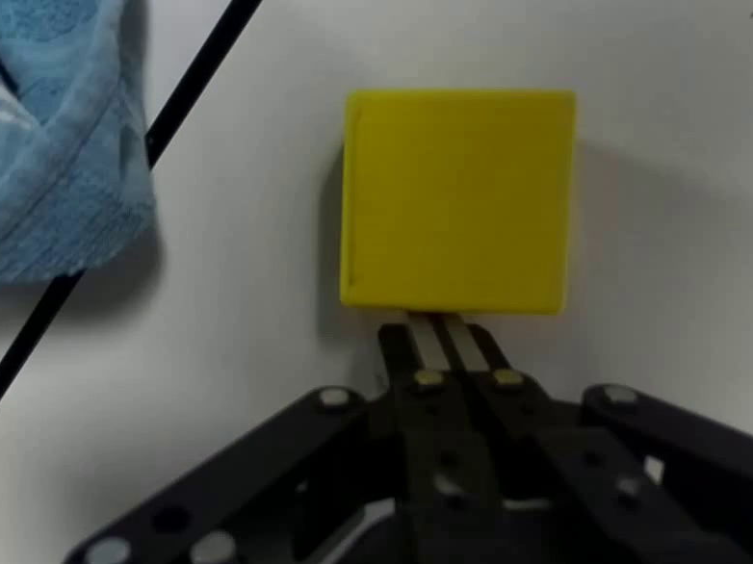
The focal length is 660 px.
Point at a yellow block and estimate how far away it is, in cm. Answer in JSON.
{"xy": [457, 155], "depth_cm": 14.8}
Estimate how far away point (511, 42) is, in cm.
18.9
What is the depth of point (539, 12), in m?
0.187
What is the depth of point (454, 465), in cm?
9.5
